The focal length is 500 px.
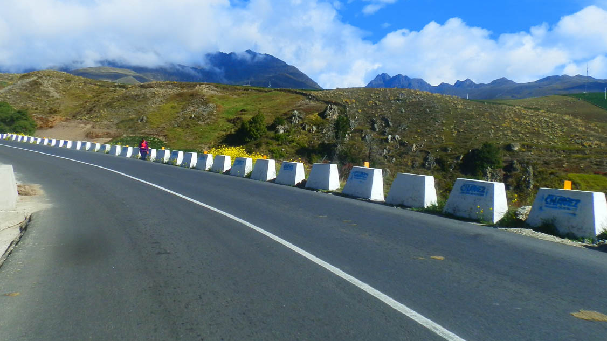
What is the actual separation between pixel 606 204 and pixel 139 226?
8425 mm

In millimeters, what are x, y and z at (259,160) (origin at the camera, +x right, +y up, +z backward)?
(-1853, 405, -20713)

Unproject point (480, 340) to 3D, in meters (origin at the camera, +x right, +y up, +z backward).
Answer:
(1.47, -1.41, -4.17)

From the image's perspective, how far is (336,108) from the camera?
2567 inches

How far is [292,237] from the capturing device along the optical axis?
817 cm

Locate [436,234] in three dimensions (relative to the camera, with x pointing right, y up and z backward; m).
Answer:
(2.31, -1.10, -8.72)

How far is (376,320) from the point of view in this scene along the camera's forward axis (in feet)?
14.9

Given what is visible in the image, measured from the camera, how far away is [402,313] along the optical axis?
15.5 feet

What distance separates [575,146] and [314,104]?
119 feet

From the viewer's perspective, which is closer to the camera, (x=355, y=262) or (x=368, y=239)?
(x=355, y=262)

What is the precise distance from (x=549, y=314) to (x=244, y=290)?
304cm

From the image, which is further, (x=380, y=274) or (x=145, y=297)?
(x=380, y=274)

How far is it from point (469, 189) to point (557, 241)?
256cm

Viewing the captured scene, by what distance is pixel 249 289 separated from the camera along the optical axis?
544cm

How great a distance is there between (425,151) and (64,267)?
43861 mm

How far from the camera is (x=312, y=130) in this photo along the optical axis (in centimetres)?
5971

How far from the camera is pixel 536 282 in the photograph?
233 inches

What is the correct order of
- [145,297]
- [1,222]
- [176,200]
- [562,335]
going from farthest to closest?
[176,200]
[1,222]
[145,297]
[562,335]

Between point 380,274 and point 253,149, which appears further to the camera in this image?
point 253,149

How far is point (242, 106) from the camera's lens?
78282 millimetres

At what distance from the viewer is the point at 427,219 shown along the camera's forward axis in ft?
33.8

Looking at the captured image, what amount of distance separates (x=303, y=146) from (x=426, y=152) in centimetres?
1329

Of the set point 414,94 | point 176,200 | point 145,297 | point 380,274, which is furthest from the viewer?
point 414,94
